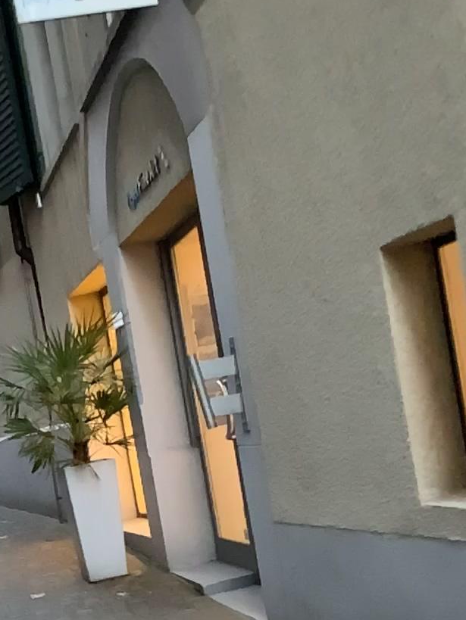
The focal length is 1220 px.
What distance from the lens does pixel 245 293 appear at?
4753mm

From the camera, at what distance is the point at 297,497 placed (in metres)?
4.60

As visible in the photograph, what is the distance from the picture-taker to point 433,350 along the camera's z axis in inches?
138

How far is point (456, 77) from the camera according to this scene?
9.82ft

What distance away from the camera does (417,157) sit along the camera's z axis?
3299mm

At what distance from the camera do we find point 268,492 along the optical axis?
4897mm

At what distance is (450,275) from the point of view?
334 centimetres

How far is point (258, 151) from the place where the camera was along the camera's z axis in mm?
4405
